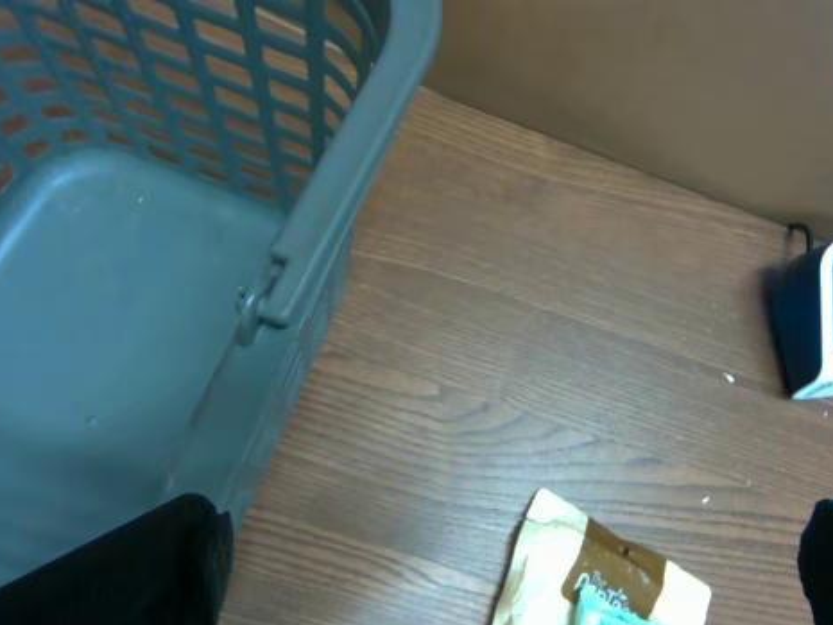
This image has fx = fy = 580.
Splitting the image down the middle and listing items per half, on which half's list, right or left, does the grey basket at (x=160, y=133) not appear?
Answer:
right
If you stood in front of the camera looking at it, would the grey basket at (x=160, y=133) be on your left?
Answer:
no
